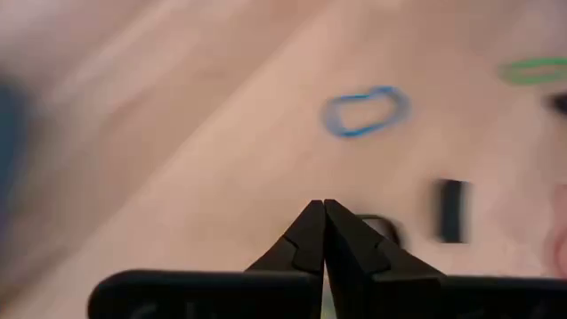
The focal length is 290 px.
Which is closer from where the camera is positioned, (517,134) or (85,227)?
(85,227)

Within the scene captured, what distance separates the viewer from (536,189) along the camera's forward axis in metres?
0.272

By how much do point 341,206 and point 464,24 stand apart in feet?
0.917

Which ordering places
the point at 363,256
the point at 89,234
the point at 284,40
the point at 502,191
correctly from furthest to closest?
the point at 502,191 > the point at 284,40 > the point at 89,234 > the point at 363,256

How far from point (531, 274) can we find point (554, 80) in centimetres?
19.5

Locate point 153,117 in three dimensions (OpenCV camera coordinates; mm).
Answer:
(-98, -32, 218)

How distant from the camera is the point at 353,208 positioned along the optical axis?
23.8cm

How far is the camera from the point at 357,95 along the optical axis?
249 mm

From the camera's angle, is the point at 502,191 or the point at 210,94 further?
the point at 502,191

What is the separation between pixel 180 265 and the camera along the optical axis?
0.689 ft

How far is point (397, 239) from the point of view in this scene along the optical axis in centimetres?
24.1

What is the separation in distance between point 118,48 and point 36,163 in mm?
101

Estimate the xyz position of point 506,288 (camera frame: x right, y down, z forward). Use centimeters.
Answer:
(2.6, 1.5, 3.3)

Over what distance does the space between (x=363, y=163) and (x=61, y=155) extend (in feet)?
0.750

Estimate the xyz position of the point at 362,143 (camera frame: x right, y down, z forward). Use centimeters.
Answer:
(6.8, -1.3, 24.5)

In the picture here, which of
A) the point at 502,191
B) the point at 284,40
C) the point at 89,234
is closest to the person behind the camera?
the point at 89,234

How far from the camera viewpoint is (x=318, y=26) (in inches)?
9.83

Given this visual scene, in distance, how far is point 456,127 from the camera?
263 millimetres

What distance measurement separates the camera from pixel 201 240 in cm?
21.5

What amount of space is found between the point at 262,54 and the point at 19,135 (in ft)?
0.598

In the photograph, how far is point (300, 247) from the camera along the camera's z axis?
0.068 m

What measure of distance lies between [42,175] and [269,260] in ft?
0.708
